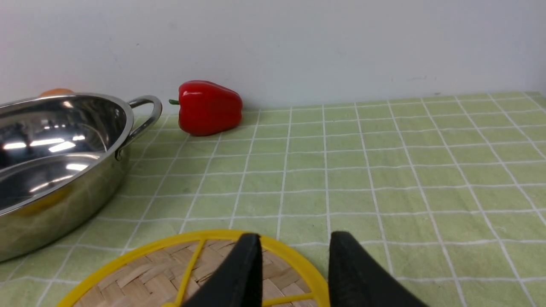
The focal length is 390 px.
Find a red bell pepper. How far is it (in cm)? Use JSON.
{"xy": [211, 103], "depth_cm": 48.8}
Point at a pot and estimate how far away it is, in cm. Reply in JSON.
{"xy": [69, 133], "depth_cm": 47.6}
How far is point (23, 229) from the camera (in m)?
0.31
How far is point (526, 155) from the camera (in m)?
0.38
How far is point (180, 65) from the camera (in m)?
0.55
